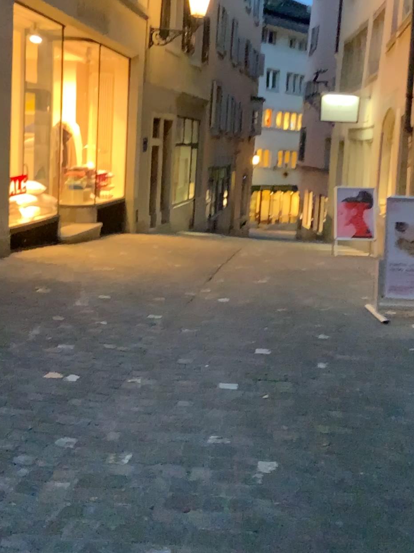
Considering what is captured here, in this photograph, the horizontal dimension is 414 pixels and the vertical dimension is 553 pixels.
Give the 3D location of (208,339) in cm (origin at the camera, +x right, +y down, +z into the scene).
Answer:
(1, 42, 481)

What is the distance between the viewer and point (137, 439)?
3.15m

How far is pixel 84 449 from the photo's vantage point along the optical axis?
9.93 ft

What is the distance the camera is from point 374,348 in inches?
186

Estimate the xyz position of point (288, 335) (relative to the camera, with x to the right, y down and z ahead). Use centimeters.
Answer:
(57, 41, 500)

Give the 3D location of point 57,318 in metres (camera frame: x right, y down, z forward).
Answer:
(-1.03, 0.29, 5.01)

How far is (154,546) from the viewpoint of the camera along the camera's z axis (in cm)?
234

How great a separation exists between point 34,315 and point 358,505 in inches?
120

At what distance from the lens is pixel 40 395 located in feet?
11.8

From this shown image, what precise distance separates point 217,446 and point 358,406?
899 millimetres

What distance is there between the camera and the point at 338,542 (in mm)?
2378

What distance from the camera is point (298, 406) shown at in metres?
3.61

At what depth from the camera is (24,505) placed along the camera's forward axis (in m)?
2.56

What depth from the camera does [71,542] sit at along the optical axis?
2.35m
